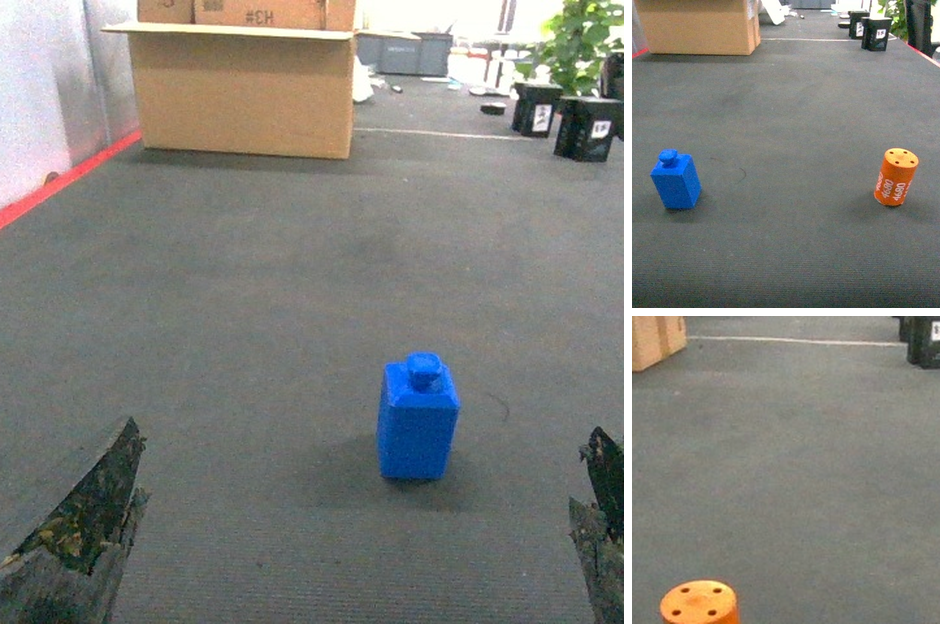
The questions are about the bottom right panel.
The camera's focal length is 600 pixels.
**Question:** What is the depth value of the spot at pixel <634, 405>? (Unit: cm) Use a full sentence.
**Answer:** From the viewpoint of this photo, the spot at pixel <634, 405> is 103.4 cm away.

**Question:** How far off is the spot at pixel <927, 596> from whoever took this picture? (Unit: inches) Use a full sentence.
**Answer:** Seen from the camera, the spot at pixel <927, 596> lies at a depth of 19.4 in.

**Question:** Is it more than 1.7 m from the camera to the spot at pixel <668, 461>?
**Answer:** No.

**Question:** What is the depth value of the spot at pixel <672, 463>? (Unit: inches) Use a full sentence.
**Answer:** Measured from the camera, the spot at pixel <672, 463> is 31.2 in away.

